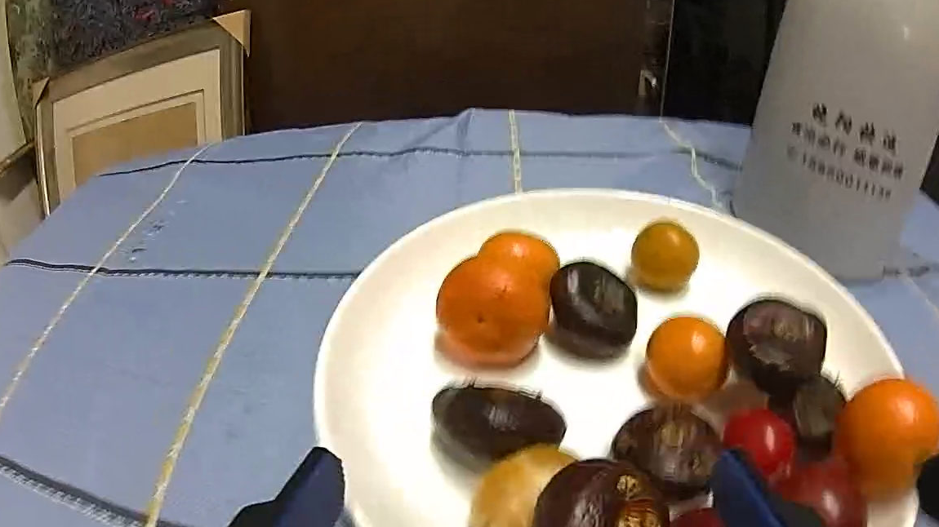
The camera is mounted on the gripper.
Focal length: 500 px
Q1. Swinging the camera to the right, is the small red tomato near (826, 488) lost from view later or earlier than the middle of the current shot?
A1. Later.

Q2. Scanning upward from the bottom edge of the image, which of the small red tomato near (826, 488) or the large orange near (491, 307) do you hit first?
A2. The small red tomato.

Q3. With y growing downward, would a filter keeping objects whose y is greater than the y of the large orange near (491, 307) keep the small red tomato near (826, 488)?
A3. Yes.

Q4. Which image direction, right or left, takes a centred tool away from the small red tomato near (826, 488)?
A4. Left.

